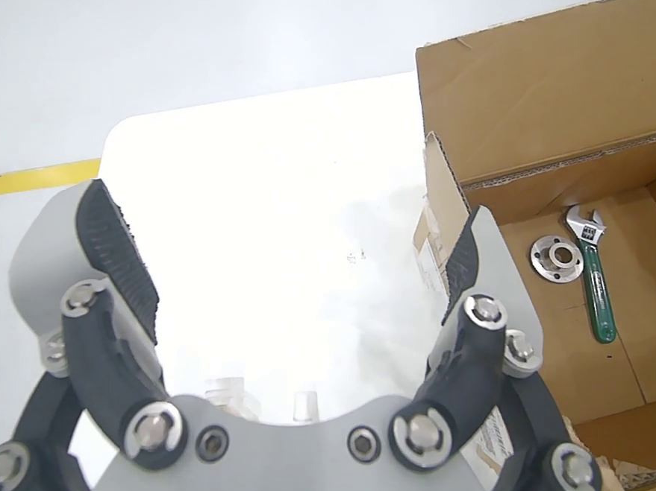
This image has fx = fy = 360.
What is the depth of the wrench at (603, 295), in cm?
39.2
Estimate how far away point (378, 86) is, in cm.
55.2
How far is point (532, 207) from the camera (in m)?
0.387
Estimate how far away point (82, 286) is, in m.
0.091
